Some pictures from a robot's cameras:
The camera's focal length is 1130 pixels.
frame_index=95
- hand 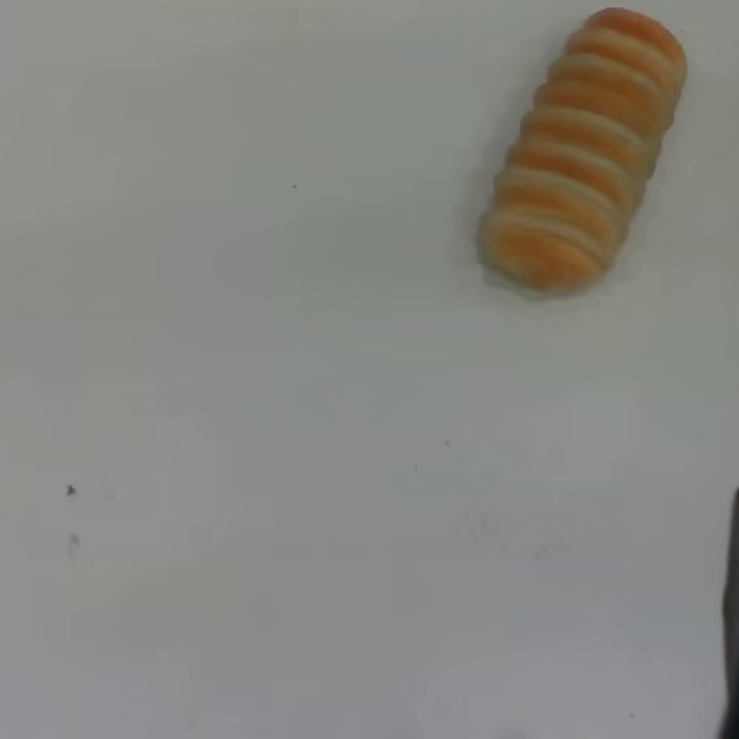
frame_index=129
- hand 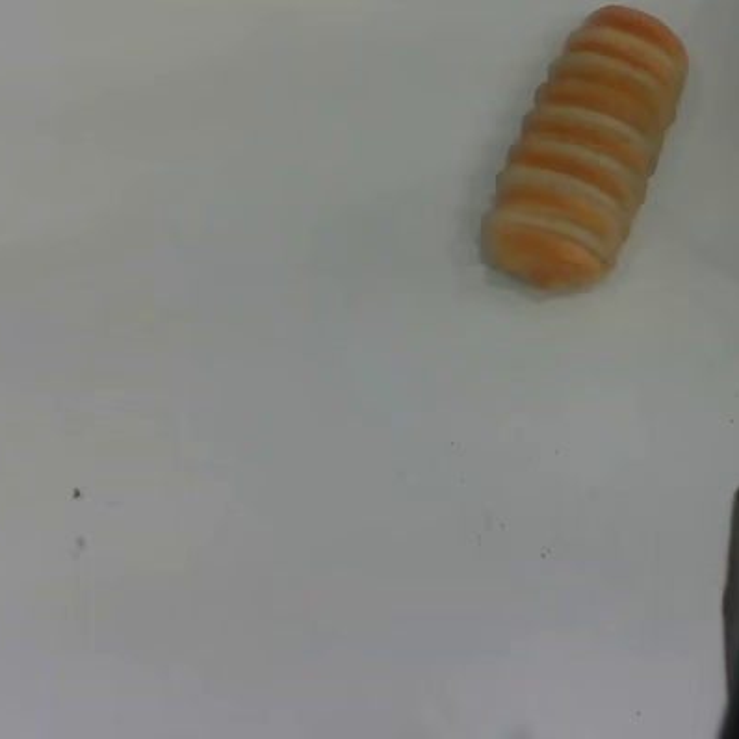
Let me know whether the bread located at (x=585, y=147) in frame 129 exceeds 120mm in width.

no

